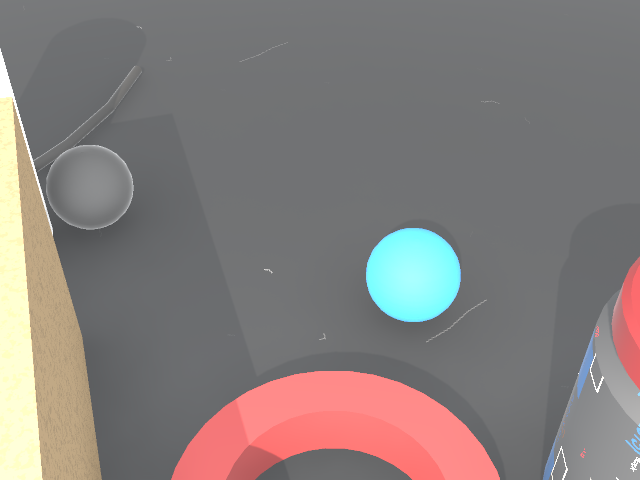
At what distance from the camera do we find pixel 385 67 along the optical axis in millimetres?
508

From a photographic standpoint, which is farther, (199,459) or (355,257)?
(355,257)

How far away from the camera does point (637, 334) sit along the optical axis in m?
0.22

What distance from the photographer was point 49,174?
38.0 centimetres

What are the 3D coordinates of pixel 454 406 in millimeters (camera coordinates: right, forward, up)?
(53, 326, -66)

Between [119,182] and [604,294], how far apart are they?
0.23 m

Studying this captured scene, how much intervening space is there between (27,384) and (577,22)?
470mm

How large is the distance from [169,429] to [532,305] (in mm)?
165

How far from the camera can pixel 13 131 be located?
255mm

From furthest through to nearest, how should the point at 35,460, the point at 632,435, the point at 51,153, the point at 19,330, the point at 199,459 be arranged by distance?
the point at 51,153
the point at 199,459
the point at 632,435
the point at 19,330
the point at 35,460

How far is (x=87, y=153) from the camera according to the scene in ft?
1.24

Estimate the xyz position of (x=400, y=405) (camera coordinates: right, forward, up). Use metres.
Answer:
(0.029, 0.297, -0.059)

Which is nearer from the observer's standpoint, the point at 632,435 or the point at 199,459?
the point at 632,435

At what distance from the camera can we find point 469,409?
0.33 metres

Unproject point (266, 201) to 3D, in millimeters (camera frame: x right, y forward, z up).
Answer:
(-27, 416, 19)

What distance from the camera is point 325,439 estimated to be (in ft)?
1.01

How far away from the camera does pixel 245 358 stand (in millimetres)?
343

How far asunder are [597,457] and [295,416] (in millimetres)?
104

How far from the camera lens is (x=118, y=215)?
38.8 cm

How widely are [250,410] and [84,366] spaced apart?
7.8 centimetres

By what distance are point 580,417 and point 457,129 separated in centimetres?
24.2

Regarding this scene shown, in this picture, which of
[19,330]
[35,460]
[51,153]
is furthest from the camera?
[51,153]
